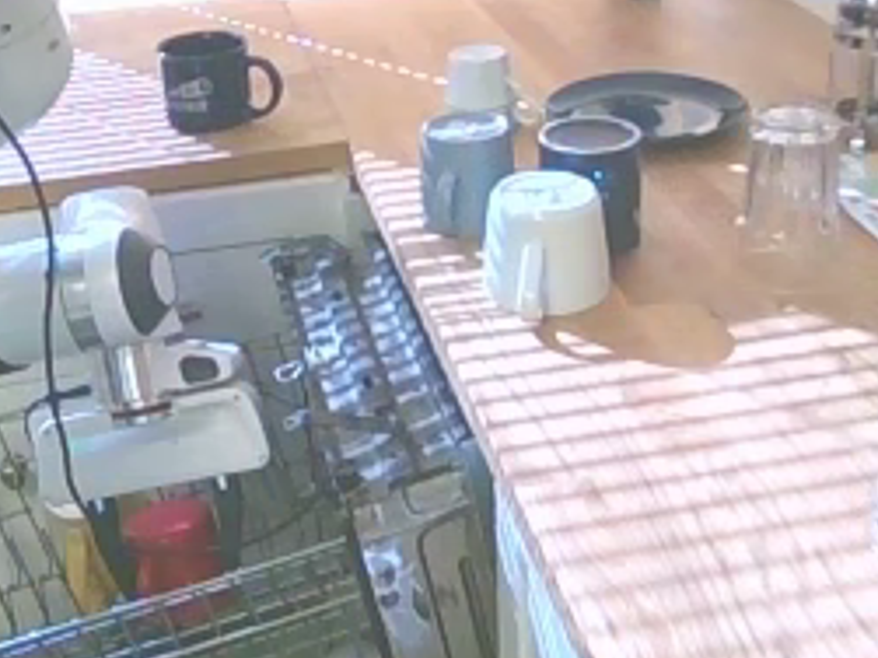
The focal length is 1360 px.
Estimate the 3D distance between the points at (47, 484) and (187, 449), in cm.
12.4
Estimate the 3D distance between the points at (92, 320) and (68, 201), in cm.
13.5
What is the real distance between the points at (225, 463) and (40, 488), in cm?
16.0
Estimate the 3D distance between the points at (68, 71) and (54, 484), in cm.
41.0
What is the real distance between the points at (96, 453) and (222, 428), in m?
0.110
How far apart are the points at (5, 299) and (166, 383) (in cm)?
16.4
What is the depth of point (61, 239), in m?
1.058
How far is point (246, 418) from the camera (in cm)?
114.3
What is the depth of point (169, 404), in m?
1.147
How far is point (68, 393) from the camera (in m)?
1.168
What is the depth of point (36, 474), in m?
1.159
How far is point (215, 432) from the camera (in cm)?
114.9
